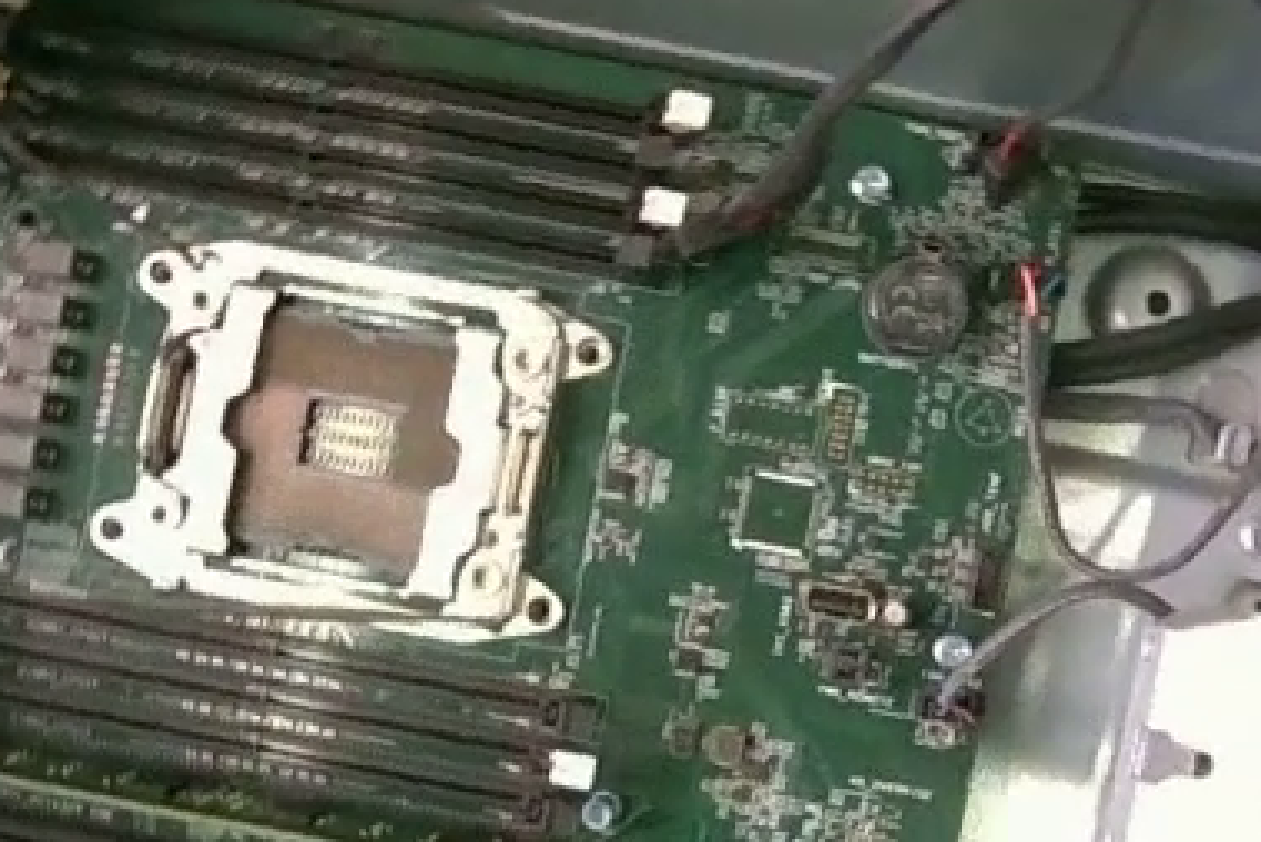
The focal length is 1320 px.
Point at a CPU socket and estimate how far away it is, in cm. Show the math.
Position in the image: (347, 414)
Edges: (144, 405), (540, 476)
Apparent size = √((540 - 144)² + (476 - 405)²) = 402 px
True size ≈ 8.6 cm
Depth = focal length × true size / apparent size = 1320 × 8.6 / 402 = 28.2 cm
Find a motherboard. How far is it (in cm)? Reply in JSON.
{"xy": [287, 594], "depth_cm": 28.1}
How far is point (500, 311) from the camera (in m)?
0.28
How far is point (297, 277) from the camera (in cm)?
28.1
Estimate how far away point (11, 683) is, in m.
0.28
